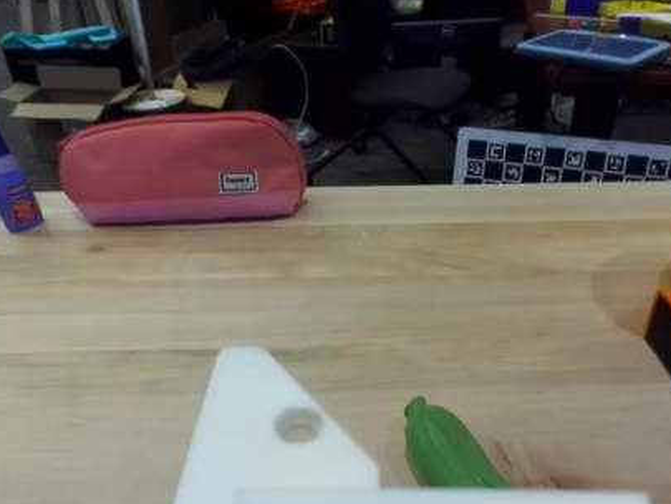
* **the vegetable at (448, 448) to the point at (287, 169) straight line:** 36.8 cm
* **more distant: the vegetable at (448, 448) or the point at (88, 395):** the point at (88, 395)
* **camera range to the point at (242, 241):** 58.4 cm
* **nearer to lens (the point at (602, 408) / the point at (227, 284)):** the point at (602, 408)
* **the point at (287, 169) z distance from camera:** 60.7 cm
* **range delta the point at (607, 2) minus the point at (249, 276):** 138.2 cm
* **the point at (602, 408) → the point at (607, 2) length:** 191.1 cm
